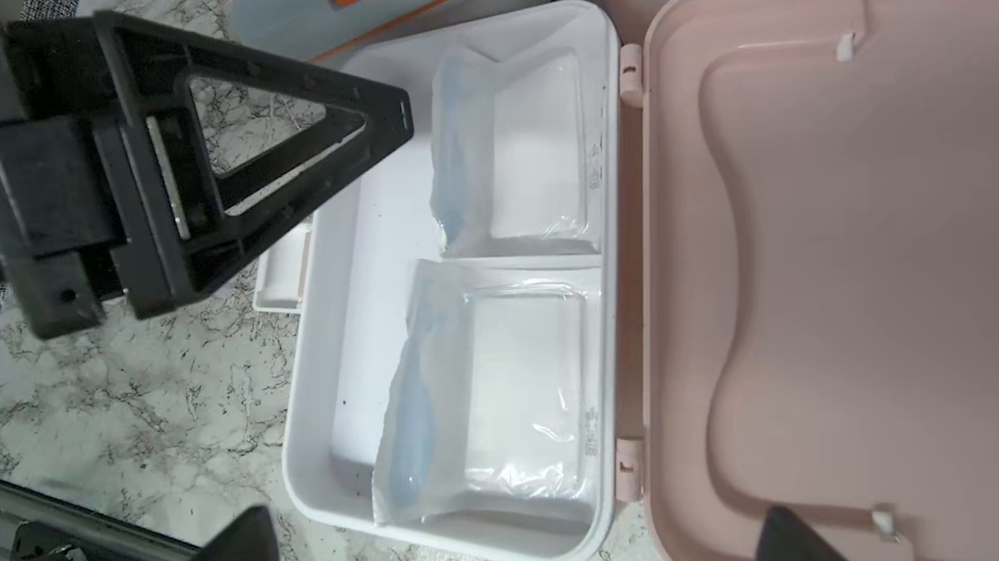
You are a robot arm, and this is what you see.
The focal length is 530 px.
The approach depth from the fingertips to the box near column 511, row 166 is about 7.2 inches.
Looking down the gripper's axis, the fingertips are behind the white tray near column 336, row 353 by 6.3 inches.
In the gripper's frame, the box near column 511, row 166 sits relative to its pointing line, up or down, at 0.1 inches up.
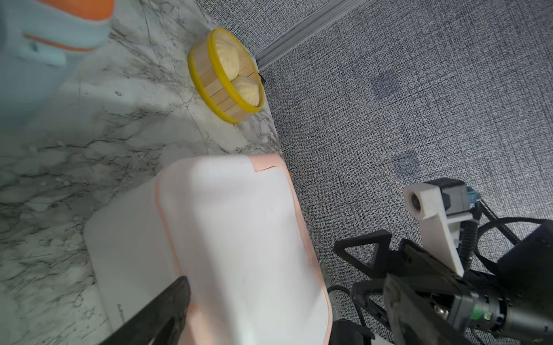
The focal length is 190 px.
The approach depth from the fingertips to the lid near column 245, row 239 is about 1.7 inches.
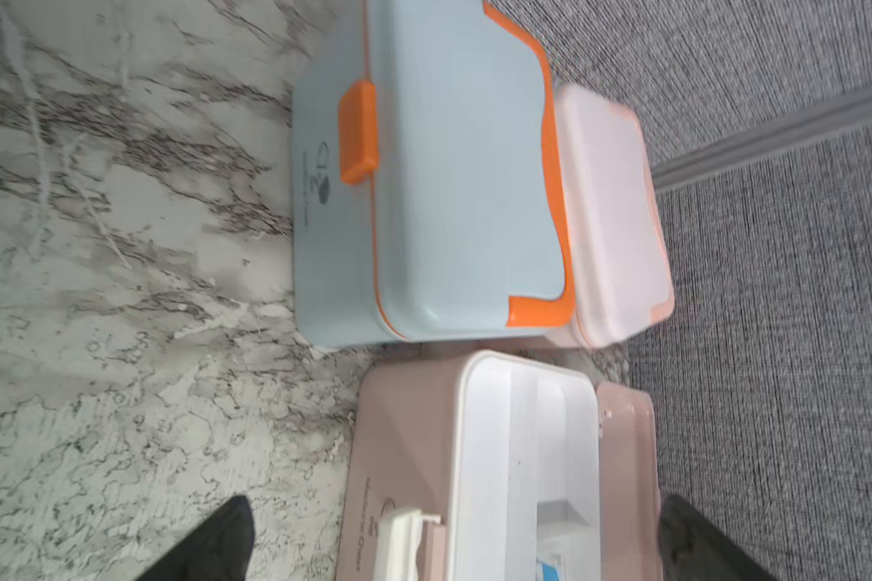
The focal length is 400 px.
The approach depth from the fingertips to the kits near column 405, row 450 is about 5.0 inches.
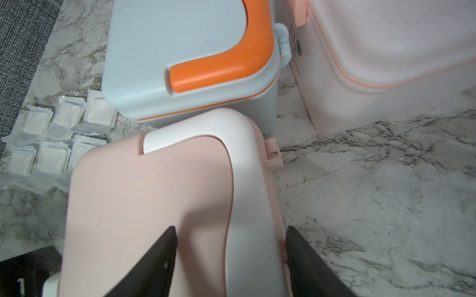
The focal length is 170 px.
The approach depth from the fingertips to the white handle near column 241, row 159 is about 0.7 inches.
